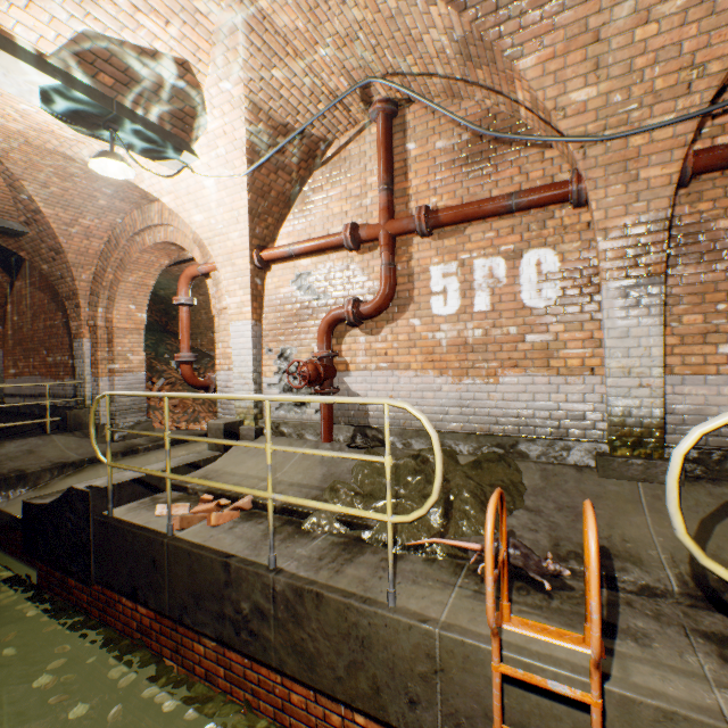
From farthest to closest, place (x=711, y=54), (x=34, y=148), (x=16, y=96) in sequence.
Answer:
(x=34, y=148) → (x=16, y=96) → (x=711, y=54)

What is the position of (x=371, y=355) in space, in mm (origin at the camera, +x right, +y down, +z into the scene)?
(99, -114, 4867)

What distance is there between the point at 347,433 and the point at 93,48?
4.76 m

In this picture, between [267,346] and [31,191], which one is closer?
[267,346]

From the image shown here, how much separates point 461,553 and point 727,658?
1482mm

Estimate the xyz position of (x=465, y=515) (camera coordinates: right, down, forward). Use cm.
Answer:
(86, 128, 307)

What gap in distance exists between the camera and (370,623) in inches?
90.7

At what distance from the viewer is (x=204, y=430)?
938 cm

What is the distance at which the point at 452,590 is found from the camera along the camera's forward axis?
8.02ft

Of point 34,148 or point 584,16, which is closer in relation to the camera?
point 584,16

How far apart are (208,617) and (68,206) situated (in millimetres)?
7446

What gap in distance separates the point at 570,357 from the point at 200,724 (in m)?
4.85

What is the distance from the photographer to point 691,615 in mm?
2150

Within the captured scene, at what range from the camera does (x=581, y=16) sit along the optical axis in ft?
9.35

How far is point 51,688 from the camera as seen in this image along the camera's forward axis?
4.55m

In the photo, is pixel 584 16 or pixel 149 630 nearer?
pixel 584 16

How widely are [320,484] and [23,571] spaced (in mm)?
4925

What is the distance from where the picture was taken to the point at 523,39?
304cm

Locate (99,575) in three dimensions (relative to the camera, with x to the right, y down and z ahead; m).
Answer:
(-2.79, 2.23, 3.84)

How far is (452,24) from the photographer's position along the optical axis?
10.4 feet

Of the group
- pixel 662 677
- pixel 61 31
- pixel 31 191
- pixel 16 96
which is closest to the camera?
pixel 662 677

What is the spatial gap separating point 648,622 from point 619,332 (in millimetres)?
2335

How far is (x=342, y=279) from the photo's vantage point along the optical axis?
506 cm
